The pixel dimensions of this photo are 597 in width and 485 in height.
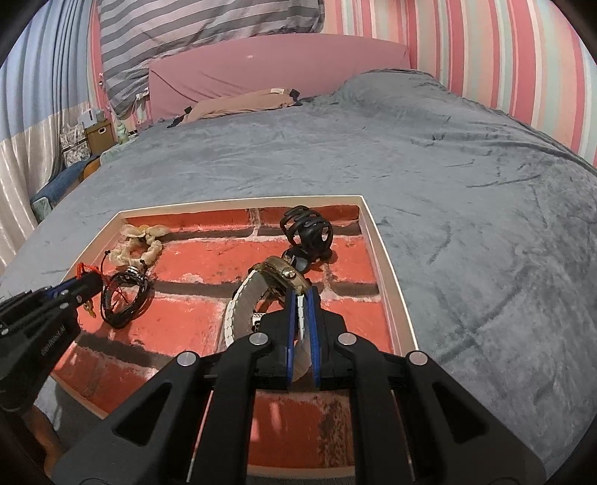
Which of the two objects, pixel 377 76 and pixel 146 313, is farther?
pixel 377 76

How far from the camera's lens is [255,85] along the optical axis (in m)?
1.32

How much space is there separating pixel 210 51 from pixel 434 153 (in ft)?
5.34

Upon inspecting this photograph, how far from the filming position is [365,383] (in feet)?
0.17

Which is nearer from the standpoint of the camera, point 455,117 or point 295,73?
point 455,117

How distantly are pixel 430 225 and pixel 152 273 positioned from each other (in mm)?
324

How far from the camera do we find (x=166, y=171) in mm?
462

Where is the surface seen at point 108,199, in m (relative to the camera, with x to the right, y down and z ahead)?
(-0.432, -0.086, 0.386)

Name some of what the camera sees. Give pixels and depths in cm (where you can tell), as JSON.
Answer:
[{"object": "shallow white-rimmed tray", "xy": [388, 269], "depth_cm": 16.2}, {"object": "black cord bracelet", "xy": [123, 302]}, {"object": "grey plush bedspread", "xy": [466, 194], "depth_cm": 29.5}, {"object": "wristwatch", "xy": [258, 295]}, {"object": "cream scrunchie", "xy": [140, 248]}]

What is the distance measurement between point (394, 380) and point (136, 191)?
1.703ft

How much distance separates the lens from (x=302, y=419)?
0.11 m

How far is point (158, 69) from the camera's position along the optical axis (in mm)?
1136

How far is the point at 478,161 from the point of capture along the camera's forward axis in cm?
35.4

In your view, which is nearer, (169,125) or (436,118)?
(436,118)

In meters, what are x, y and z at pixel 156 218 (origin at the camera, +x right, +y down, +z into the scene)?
(-0.187, -0.025, 0.261)

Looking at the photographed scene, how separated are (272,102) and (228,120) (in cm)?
45.1

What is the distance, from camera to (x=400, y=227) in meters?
0.25

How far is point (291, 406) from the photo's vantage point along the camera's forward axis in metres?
0.11
